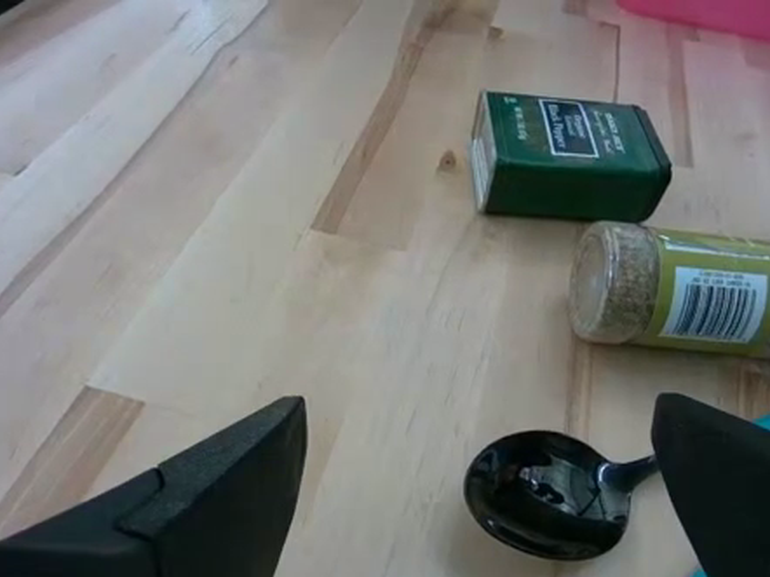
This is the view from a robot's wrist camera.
[request] Does the hand's line of travel pass the herb jar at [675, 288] at a distance of 1.4 inches or less?
[reply] No.
[request] Does the hand's line of travel pass the green box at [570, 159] at a distance of 1.2 inches or less?
[reply] No.
